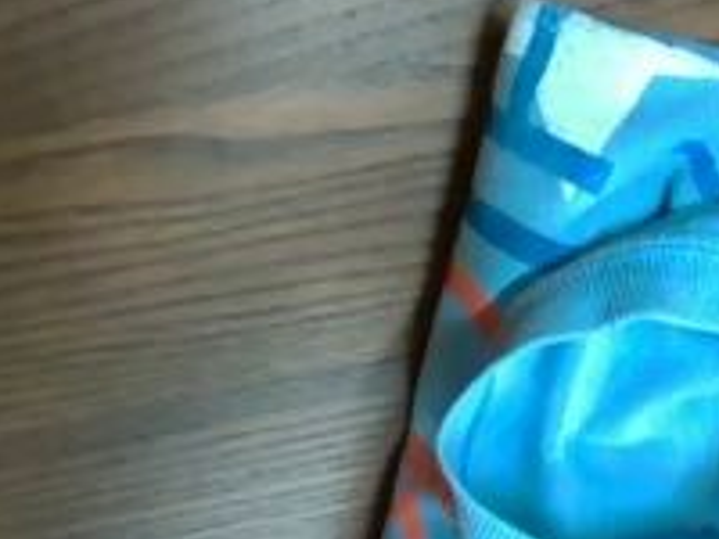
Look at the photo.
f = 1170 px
Question: Please determine how far apart pixel (375, 242) and pixel (440, 256) are. Report lengths in cm. Format: JSON
Answer: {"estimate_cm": 1.8}

Question: I need the actual distance from pixel (174, 260) to pixel (379, 59), not the on-screen one. Report lengths in cm. Format: JSON
Answer: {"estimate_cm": 7.1}

Question: Along the viewing direction, how far away is pixel (375, 242), in cm? Format: JSON
Answer: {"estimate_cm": 30.2}

Question: Work out how far pixel (95, 185) is from the camera's viewpoint. Report lengths in cm. Format: JSON
Answer: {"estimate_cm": 28.8}

Question: I'd like the distance from the camera to pixel (382, 425). Report lengths in cm. Format: JSON
Answer: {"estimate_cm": 31.4}

Question: Based on this photo, what's the distance between pixel (95, 185) and pixel (278, 159), in cm? Format: JSON
Answer: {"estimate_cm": 4.5}

